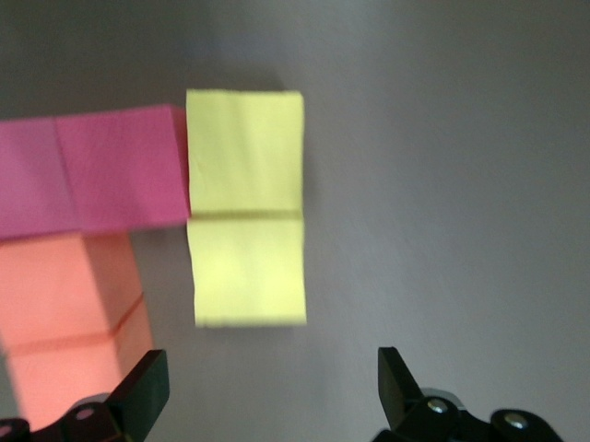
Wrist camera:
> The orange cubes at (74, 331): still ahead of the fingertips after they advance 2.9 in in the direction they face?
no
